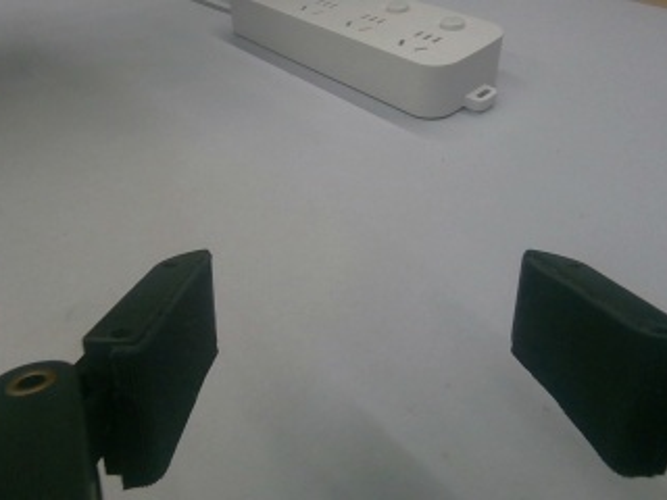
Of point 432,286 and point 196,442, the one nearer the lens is point 196,442.
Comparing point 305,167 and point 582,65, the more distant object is point 582,65.
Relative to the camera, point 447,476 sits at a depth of 5 in.
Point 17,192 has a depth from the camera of 9 in.
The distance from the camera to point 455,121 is 10 in.
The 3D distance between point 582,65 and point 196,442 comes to 12 in.
